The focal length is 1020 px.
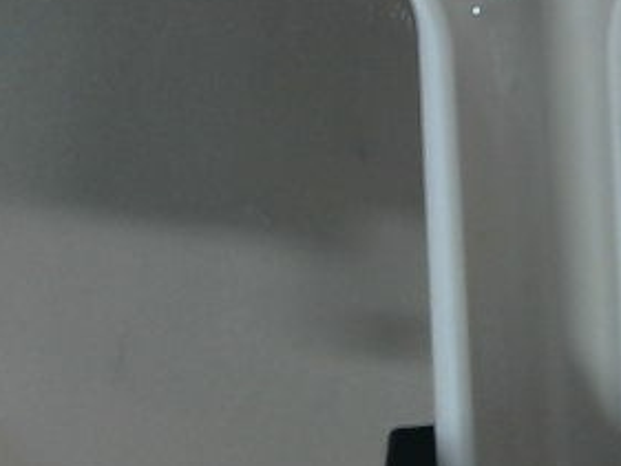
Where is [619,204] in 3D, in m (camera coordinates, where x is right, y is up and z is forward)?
(0.042, 0.004, 0.136)

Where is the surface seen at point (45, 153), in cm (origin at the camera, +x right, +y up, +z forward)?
(-6.0, 1.9, 24.4)

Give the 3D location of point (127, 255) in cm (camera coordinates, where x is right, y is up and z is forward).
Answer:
(-4.2, -0.5, 25.0)

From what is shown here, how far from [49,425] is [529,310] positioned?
0.515ft

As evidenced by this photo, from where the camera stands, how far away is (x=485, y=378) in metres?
0.142

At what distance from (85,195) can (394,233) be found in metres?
0.072

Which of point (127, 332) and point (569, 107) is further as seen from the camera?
point (127, 332)

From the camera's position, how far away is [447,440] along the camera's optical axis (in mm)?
138

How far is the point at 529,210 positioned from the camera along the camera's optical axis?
14.2 cm

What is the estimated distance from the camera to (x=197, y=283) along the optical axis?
0.250m

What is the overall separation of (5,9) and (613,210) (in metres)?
0.154

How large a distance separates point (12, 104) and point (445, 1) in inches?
5.25

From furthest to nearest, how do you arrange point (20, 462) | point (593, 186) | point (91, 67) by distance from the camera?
1. point (20, 462)
2. point (91, 67)
3. point (593, 186)

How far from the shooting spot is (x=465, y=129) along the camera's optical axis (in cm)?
14.0

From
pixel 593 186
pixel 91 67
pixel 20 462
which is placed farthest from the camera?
pixel 20 462

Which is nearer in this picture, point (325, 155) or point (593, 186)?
point (593, 186)

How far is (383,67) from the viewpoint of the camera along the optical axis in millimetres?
231

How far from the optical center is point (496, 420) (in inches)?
5.59

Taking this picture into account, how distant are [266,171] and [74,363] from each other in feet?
0.218

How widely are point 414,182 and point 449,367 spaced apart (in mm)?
104

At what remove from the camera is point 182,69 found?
0.235 m

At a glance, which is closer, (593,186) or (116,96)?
(593,186)

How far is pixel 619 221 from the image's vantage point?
13.7 cm
